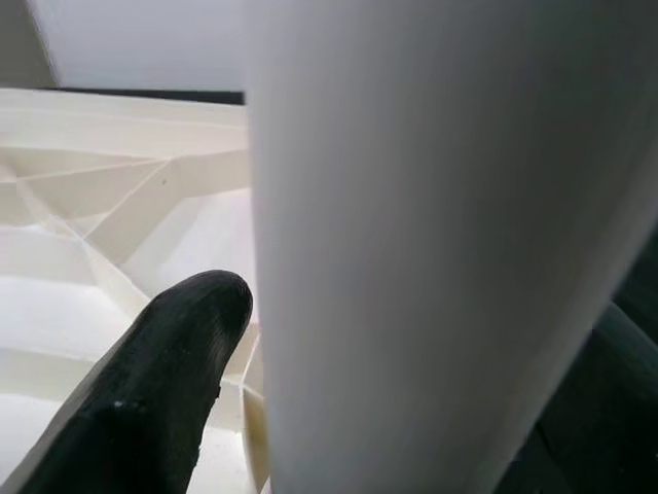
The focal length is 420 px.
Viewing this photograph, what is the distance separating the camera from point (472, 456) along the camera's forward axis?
0.07m

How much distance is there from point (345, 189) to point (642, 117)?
31 mm

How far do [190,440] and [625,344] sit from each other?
7.0 centimetres

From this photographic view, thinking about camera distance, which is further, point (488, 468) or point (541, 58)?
point (488, 468)

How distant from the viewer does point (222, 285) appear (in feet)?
0.28

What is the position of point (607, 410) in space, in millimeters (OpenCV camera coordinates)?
(43, 26, 63)

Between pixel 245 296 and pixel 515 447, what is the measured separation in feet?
0.20

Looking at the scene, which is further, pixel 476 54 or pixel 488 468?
pixel 488 468

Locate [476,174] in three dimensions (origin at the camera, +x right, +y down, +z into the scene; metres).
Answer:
(0.015, -0.007, 0.042)

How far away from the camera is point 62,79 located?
48.1 cm

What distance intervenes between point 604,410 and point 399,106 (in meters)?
0.06

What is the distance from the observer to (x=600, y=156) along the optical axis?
0.04 meters

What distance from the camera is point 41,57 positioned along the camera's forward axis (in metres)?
0.47

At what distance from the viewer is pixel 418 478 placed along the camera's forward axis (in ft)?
0.21

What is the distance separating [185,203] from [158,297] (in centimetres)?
21.5

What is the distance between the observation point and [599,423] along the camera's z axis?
0.209ft

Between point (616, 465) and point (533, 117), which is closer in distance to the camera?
point (533, 117)

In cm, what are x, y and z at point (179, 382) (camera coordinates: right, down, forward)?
(-2.2, 2.1, 6.2)

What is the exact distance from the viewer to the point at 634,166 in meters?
0.04

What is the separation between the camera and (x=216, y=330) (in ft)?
0.24

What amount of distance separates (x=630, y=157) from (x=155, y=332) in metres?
0.07
